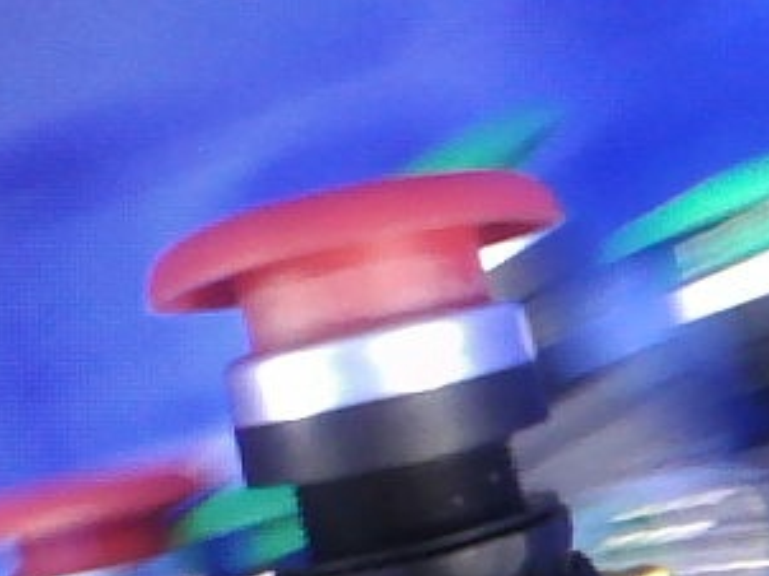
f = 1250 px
Can I get the width of the red button seen at x=337, y=263?
1. 2.1 in
2. 0.5 in
3. 4.4 in
4. 1.0 in
2

What's the overall length of the red button seen at x=337, y=263?
1. 0.9 in
2. 1.6 in
3. 2.7 in
4. 4.8 in
2

